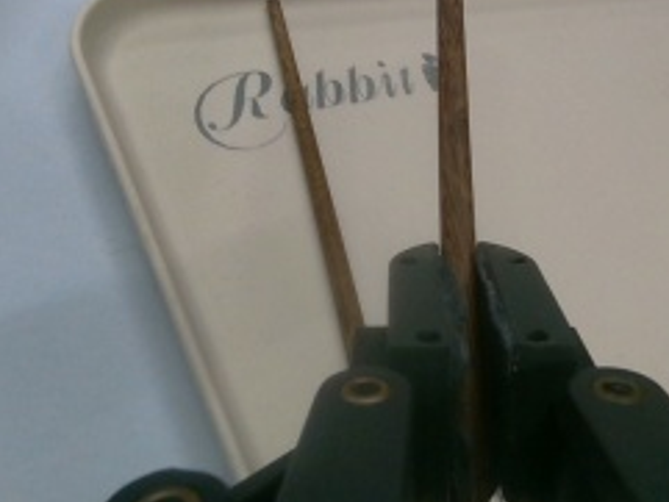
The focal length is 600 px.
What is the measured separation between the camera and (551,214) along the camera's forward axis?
8.53 inches

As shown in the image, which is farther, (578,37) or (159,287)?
(578,37)

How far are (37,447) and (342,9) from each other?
0.608 ft

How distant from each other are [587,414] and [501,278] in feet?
0.10

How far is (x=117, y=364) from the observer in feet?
0.52

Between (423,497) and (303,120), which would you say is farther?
(303,120)

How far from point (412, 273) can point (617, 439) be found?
44 millimetres

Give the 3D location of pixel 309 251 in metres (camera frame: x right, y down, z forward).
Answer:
(-0.007, 0.000, 0.184)

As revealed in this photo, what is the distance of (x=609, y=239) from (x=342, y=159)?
105 millimetres

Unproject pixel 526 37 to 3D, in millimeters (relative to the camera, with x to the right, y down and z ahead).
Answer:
(87, -97, 265)

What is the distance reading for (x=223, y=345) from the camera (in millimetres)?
163

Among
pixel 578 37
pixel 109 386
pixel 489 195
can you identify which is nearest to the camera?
pixel 109 386

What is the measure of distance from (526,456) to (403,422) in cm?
2.2

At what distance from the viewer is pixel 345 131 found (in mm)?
211

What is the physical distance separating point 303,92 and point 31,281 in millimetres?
105

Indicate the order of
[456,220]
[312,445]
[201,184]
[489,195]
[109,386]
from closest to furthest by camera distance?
[312,445]
[456,220]
[109,386]
[201,184]
[489,195]

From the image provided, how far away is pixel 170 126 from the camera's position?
7.64 inches

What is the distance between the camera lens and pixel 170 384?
0.519 feet

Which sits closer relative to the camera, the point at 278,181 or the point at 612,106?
the point at 278,181

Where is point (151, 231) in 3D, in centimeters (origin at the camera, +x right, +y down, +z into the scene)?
(-4.7, -0.5, 16.1)

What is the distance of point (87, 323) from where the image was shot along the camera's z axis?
16.1cm

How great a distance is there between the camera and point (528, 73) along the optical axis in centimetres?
25.3

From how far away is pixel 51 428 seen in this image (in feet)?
0.48
